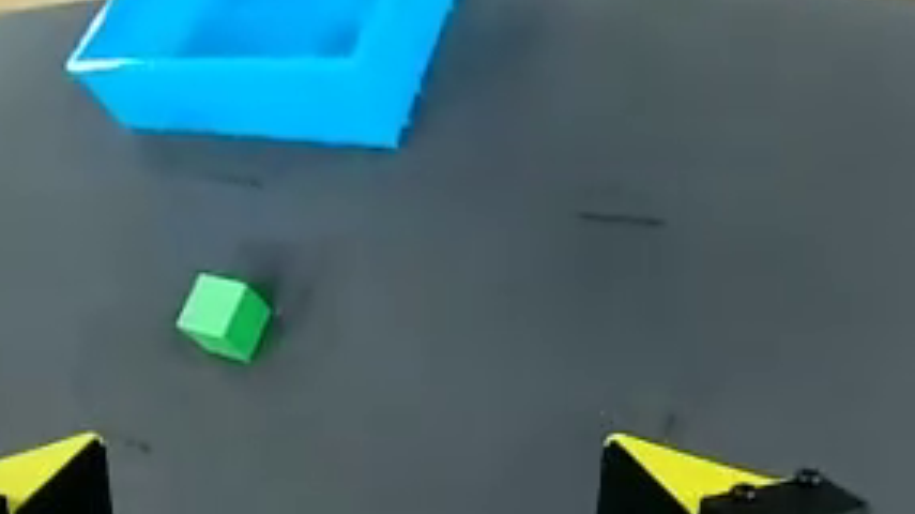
Q: What does the green cube measure across?
A: 42 mm.
